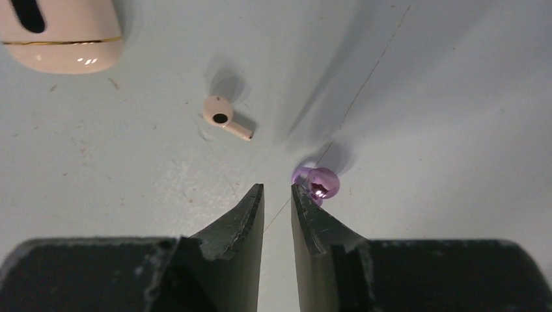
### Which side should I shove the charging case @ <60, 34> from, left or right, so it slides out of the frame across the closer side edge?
right

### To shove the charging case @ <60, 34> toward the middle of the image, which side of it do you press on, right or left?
left

